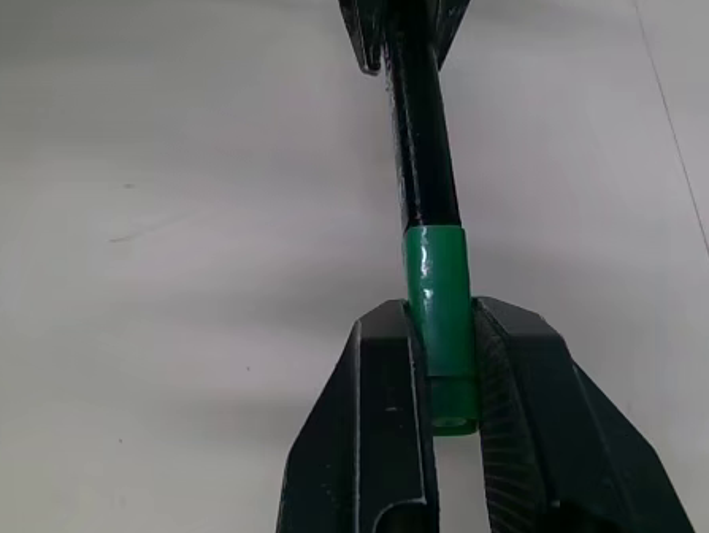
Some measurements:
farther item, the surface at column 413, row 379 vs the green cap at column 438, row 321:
the green cap at column 438, row 321
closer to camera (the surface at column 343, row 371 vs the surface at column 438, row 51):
the surface at column 343, row 371
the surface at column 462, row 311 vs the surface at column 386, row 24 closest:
the surface at column 462, row 311
